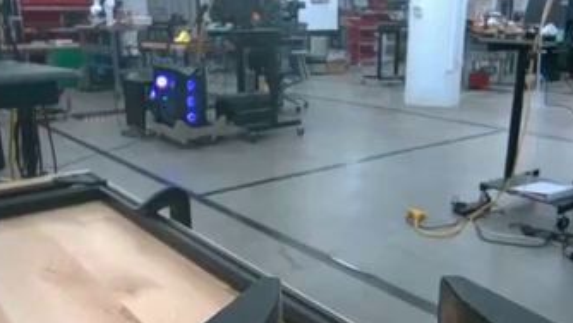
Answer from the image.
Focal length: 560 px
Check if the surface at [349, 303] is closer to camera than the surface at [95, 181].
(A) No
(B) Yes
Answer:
(A) No
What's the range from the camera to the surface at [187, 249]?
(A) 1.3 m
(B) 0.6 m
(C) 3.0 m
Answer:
(B) 0.6 m
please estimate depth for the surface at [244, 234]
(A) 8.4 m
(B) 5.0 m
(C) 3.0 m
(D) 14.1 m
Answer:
(C) 3.0 m
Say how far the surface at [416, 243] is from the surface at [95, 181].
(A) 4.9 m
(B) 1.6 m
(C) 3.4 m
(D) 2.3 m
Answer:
(D) 2.3 m
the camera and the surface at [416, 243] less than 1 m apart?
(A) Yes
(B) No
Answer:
(B) No
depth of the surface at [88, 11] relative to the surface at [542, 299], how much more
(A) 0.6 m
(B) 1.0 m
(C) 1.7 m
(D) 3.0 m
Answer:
(D) 3.0 m
